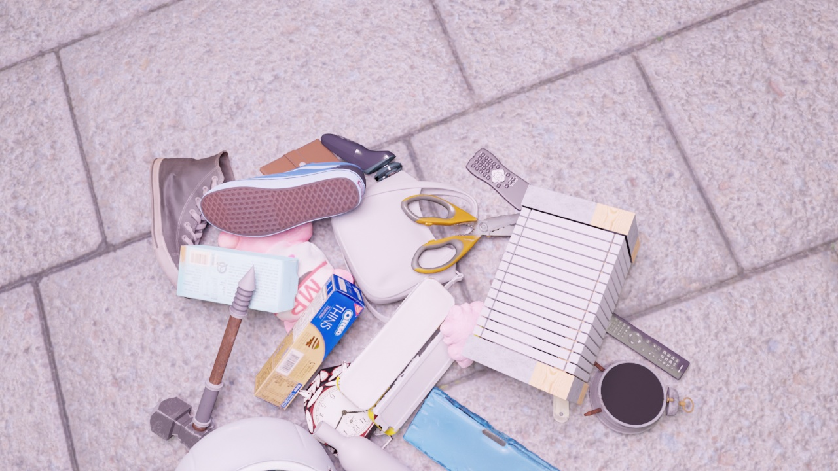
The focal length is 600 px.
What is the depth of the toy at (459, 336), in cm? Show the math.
Edge pixels: (475, 301), (463, 368)
Real span across the line of sight ~ 9.7 cm
Span in the image = sqrt((475 - 463)**2 + (368 - 301)**2) = 68 px
Depth = focal length * real span / span in the image = 600 * 9.7 / 68 = 85.6 cm
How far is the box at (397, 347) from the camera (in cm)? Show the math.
Edge pixels: (452, 295), (357, 408)
Real span across the line of sight ~ 20.9 cm
Span in the image = sqrt((452 - 357)**2 + (408 - 295)**2) = 148 px
Depth = focal length * real span / span in the image = 600 * 20.9 / 148 = 84.7 cm
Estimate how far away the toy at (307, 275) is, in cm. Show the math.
Edge pixels: (219, 233), (292, 327)
Real span across the line of sight ~ 18.3 cm
Span in the image = sqrt((292 - 219)**2 + (327 - 233)**2) = 119 px
Depth = focal length * real span / span in the image = 600 * 18.3 / 119 = 92.3 cm
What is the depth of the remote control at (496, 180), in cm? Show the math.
Edge pixels: (472, 156), (524, 196)
Real span across the line of sight ~ 10.4 cm
Span in the image = sqrt((524 - 472)**2 + (196 - 156)**2) = 66 px
Depth = focal length * real span / span in the image = 600 * 10.4 / 66 = 94.5 cm
